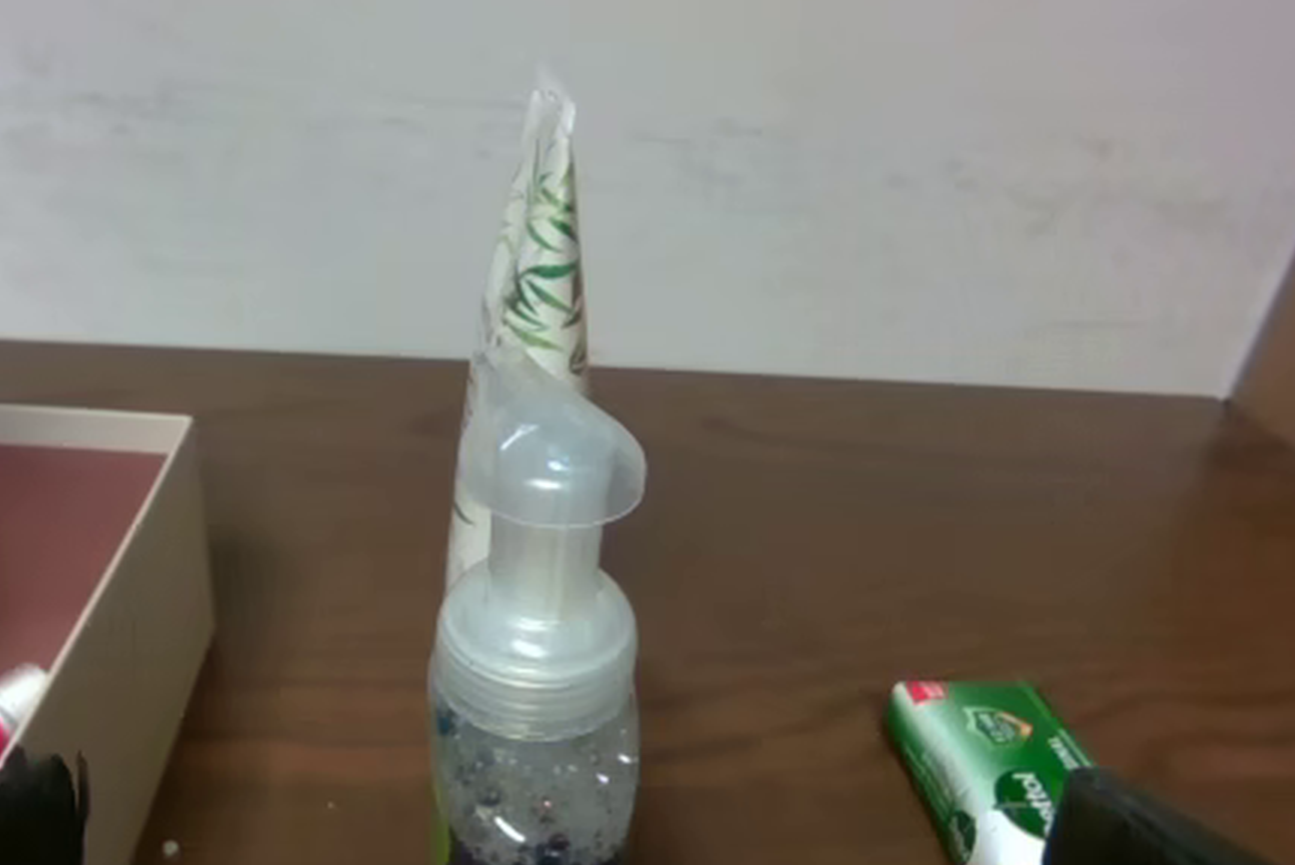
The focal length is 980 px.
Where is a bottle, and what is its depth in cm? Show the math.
Position in the image: (531, 667)
Edges: (431, 689), (630, 693)
Apparent size = sqrt((630 - 431)^2 + (693 - 689)^2) = 199 px
Real size ≈ 4.0 cm
Depth = focal length * real size / apparent size = 980 * 4.0 / 199 = 19.7 cm
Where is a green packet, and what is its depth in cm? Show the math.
Position in the image: (986, 745)
Edges: (937, 824), (1083, 753)
Apparent size = sqrt((1083 - 937)^2 + (824 - 753)^2) = 162 px
Real size ≈ 5.4 cm
Depth = focal length * real size / apparent size = 980 * 5.4 / 162 = 32.7 cm
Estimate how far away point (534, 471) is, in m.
0.171
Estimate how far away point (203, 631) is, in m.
0.355
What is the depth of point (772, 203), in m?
0.574
